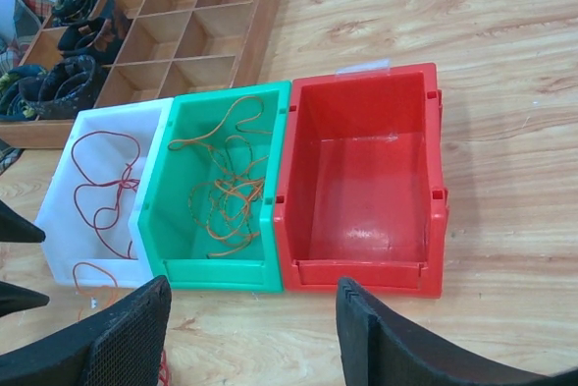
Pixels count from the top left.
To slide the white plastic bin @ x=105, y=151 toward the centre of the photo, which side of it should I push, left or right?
left
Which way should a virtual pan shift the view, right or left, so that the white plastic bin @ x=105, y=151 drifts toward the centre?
left
